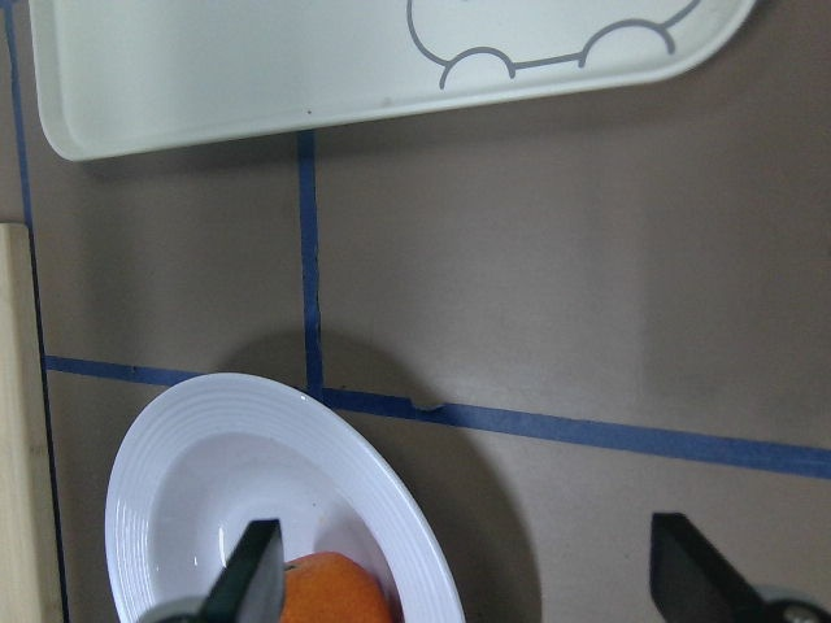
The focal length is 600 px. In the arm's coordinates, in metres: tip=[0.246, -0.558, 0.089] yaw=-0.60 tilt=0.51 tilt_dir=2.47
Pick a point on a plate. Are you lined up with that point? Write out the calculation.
Plate: pixel (136, 74)
Where the gripper would land: (558, 449)
Error right in the image ≈ -0.228 m
Error up in the image ≈ 0.181 m
Image right, in the arm's axes = (cos(yaw), sin(yaw)) = (cos(-0.60), sin(-0.60)) = (0.825, -0.565)
Image up, in the arm's axes = (-sin(yaw), cos(yaw)) = (0.565, 0.825)
Move = error right × image right + error up × image up = -0.228 × (0.825, -0.565) + 0.181 × (0.565, 0.825) = (-0.086, 0.278) m
Target = tip + move = (0.246, -0.558) + (-0.086, 0.278) = (0.160, -0.280) m
Length of the move = √((-0.086)² + 0.278²) = 0.291 m
Lined up (within 0.02 m)? 0.291 ≥ 0.02, so no
